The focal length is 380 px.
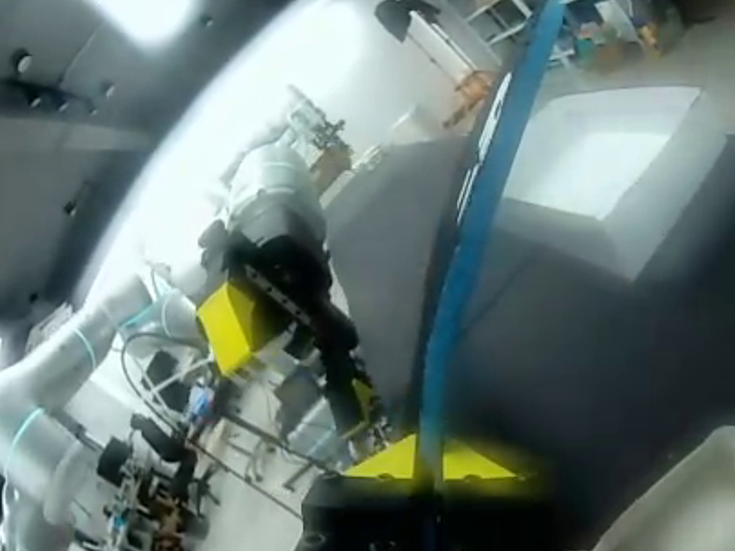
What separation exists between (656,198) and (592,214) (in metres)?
0.093

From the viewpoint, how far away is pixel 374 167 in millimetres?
2311

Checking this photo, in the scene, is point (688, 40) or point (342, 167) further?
point (342, 167)

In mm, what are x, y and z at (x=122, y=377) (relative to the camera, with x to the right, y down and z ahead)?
(-3374, 1277, 4273)

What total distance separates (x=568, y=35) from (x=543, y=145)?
12.856 ft

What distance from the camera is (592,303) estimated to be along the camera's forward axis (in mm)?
408

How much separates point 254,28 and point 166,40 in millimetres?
1096

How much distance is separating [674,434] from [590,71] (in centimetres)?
373.9

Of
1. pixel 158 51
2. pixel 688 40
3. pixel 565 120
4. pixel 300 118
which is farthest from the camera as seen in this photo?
pixel 158 51

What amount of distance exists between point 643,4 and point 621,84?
2.758 ft

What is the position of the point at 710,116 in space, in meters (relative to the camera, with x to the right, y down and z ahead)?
(0.442, -0.230, 0.324)

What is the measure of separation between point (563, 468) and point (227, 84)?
4.686m

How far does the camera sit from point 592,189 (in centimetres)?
38.5

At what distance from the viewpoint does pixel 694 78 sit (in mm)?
1545

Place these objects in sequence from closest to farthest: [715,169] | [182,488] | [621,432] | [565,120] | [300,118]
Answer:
[621,432] → [715,169] → [565,120] → [300,118] → [182,488]

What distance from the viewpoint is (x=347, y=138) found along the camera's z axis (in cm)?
436.7

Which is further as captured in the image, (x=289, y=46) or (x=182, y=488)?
(x=289, y=46)

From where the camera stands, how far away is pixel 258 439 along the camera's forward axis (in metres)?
2.902

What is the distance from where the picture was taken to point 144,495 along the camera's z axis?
382.5 centimetres

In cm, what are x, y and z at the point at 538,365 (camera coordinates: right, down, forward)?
(20.4, 10.9, 42.2)

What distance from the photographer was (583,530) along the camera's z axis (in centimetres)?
24.2

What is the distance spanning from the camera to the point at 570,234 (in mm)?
436

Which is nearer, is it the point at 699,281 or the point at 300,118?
the point at 699,281
